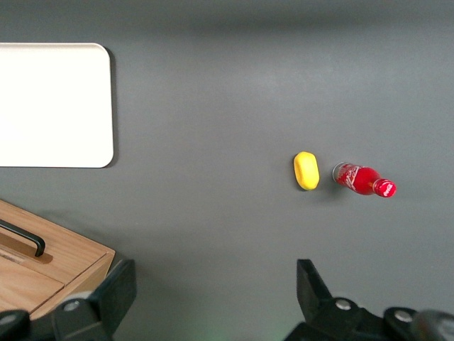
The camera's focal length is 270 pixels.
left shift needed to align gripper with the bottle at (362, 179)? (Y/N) N
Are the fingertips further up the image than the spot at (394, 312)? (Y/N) Y.
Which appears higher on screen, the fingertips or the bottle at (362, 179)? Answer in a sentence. The bottle at (362, 179) is higher in the 2D image.
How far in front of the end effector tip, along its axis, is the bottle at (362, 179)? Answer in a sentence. The along-axis distance from the fingertips to the bottle at (362, 179) works out to 31.8 cm.
